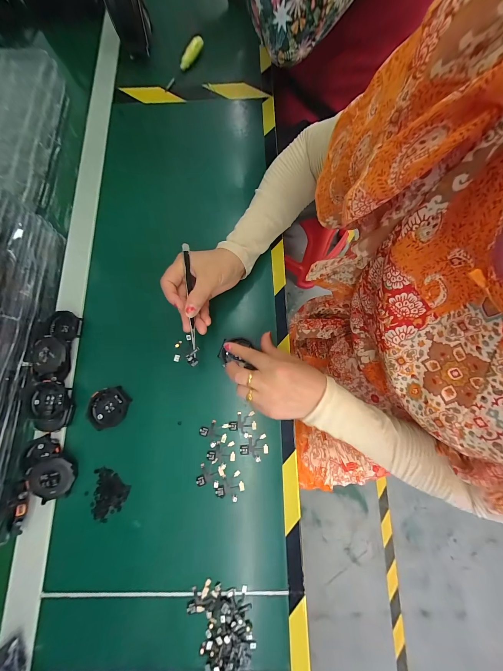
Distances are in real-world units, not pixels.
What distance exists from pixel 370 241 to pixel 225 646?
0.446 metres

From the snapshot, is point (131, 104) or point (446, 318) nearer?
point (446, 318)

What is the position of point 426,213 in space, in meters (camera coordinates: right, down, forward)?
(0.130, -0.091, 0.177)

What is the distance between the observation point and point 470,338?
18.9 centimetres

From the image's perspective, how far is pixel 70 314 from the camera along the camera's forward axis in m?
0.338

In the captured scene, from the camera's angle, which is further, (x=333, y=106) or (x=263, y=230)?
(x=333, y=106)

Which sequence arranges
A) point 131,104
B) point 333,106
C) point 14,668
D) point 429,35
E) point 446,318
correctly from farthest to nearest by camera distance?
1. point 333,106
2. point 131,104
3. point 14,668
4. point 446,318
5. point 429,35

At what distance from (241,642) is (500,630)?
50.75 inches

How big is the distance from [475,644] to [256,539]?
4.252 feet

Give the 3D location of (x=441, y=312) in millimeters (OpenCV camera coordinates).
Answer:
(169, -20, 211)

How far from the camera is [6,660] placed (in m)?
0.246

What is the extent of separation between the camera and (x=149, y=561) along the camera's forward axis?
27.5cm

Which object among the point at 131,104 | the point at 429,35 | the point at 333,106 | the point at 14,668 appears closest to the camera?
the point at 429,35

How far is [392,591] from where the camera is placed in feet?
2.877

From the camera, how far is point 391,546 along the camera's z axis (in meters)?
0.896

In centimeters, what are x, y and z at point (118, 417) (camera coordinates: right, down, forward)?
(-17.5, 10.8, 31.2)

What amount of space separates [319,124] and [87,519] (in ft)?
1.912

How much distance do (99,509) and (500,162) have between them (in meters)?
0.493

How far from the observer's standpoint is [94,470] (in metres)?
0.299

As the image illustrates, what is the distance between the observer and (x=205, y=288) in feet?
0.920

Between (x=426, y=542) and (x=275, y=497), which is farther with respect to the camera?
(x=426, y=542)

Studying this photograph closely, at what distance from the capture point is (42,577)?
10.87 inches

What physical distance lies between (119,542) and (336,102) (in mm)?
793
